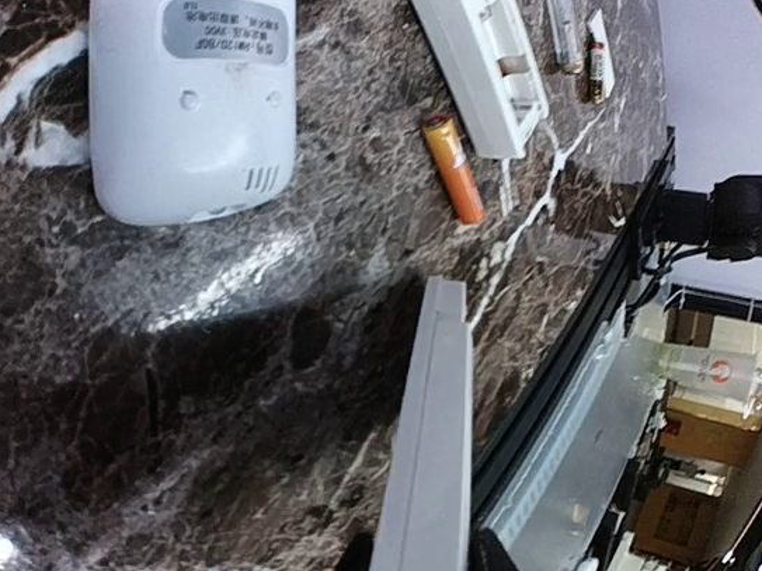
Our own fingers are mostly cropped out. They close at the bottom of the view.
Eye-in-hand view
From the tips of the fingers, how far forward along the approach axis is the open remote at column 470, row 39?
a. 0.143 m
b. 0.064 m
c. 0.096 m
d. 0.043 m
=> c. 0.096 m
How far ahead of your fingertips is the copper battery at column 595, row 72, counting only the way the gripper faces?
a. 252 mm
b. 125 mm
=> a. 252 mm
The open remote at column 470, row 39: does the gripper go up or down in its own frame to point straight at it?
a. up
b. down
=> a. up
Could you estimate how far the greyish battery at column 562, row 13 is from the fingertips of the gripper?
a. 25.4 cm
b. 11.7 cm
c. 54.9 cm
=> a. 25.4 cm
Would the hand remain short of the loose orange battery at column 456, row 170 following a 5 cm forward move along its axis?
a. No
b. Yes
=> b. Yes
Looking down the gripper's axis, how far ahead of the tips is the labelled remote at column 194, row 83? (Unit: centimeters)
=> 1.7 cm
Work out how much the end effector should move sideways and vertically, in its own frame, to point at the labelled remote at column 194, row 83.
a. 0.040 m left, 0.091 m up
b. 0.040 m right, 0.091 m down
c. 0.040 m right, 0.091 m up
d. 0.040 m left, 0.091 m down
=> a. 0.040 m left, 0.091 m up
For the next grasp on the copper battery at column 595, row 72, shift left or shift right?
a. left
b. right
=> b. right
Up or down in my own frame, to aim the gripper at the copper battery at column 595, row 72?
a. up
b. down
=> a. up
